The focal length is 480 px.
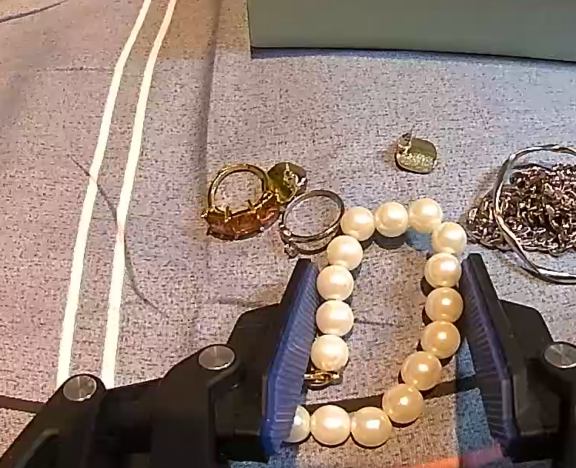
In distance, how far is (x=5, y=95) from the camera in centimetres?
17.1

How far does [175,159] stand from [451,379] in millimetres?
112

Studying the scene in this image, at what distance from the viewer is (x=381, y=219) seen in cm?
13.5

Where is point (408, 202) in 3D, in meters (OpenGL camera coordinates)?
(0.038, 0.010, -0.145)

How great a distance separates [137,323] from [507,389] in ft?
0.318

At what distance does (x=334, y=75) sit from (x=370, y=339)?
0.100 meters

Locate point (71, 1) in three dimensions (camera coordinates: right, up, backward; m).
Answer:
(-0.117, 0.109, -0.202)

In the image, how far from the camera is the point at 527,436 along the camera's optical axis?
6.4 cm

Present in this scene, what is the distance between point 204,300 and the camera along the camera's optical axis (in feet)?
0.436

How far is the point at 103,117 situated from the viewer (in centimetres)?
16.7

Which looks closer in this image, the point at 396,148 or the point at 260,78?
the point at 396,148

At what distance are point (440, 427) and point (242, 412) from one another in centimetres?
5.8

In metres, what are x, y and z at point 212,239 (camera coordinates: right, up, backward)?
(-0.023, -0.002, -0.143)

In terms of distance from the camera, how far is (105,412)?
77 millimetres

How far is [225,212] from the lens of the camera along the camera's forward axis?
5.59 inches

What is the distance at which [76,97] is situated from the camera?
171 mm

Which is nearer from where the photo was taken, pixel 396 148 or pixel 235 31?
pixel 396 148

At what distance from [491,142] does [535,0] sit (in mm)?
62

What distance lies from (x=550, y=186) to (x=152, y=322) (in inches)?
5.20

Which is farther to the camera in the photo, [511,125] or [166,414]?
[511,125]

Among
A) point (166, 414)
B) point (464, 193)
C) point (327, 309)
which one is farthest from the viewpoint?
point (464, 193)

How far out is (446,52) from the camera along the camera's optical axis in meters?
0.178

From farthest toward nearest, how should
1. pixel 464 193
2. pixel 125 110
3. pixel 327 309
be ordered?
1. pixel 125 110
2. pixel 464 193
3. pixel 327 309
